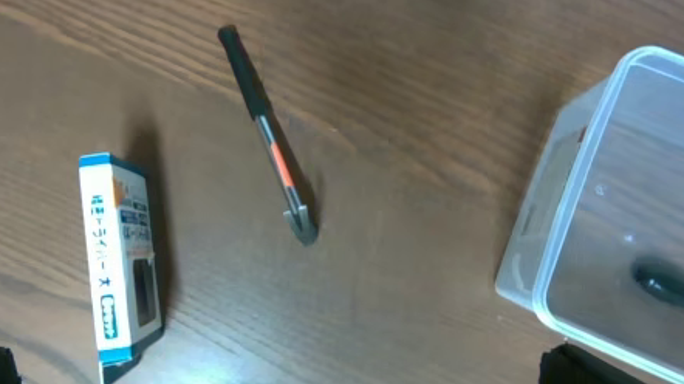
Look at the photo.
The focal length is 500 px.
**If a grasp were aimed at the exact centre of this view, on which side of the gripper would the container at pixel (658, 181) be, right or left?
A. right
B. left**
A

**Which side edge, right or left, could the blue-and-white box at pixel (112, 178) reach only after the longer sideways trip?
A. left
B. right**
B

